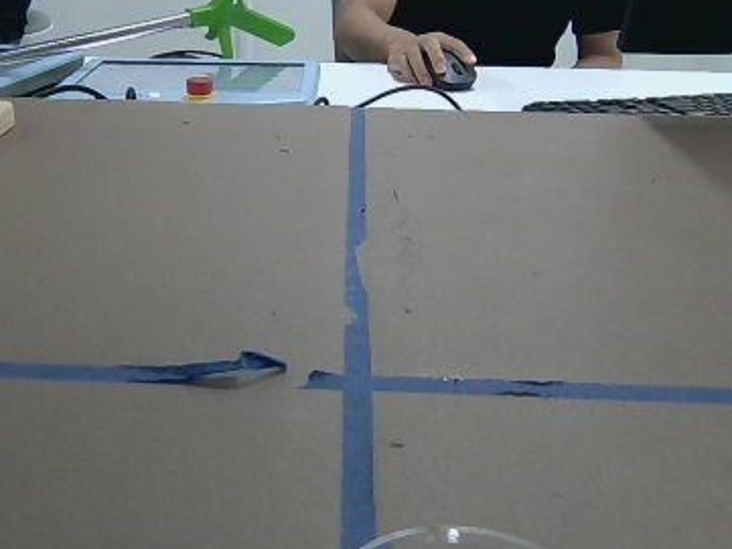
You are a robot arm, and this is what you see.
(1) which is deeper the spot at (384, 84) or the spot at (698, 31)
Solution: The spot at (384, 84)
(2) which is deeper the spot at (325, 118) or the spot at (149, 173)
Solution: The spot at (325, 118)
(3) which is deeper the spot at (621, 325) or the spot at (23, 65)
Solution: The spot at (23, 65)
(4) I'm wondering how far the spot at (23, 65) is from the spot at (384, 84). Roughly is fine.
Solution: 462 mm
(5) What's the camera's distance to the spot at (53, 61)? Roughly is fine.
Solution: 1156 mm
